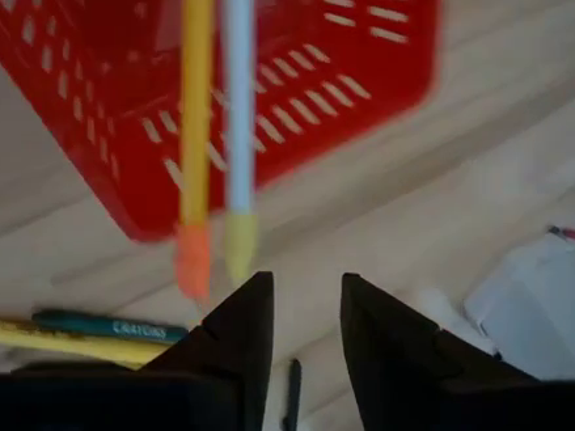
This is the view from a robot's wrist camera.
Tell me the distance from the viewpoint to the point at x=34, y=180. Use cm. Answer: 15.4
Is the point at x=414, y=219 out past 15 cm from the camera? Reply YES or NO. Answer: YES
From where this photo was taken, how far away is the point at x=119, y=316? Use cm. Answer: 21.7
Tell which is farther away: the point at x=79, y=278 or the point at x=343, y=406. Answer: point at x=343, y=406
What's the length of the vector from the point at x=50, y=194 to the point at x=34, y=180? Use cm. Answer: 0.9
